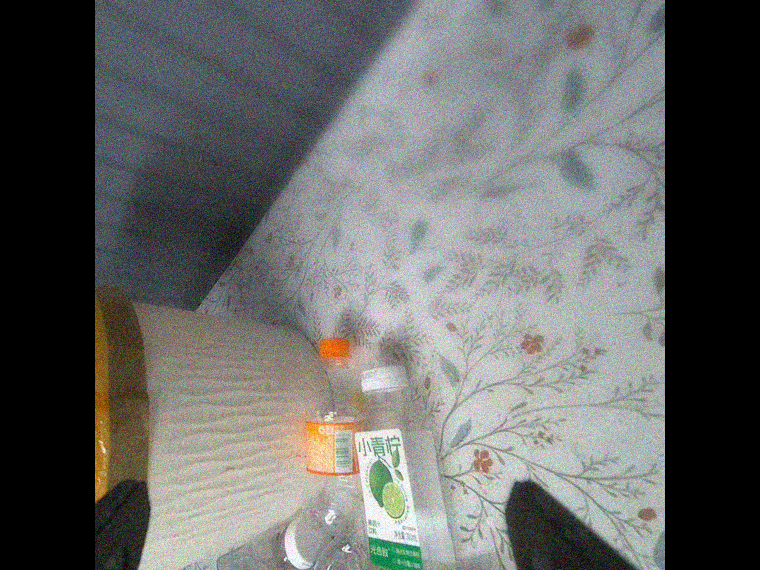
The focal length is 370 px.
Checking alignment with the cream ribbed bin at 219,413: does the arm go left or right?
left
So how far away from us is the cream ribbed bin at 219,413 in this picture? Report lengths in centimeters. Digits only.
31.5
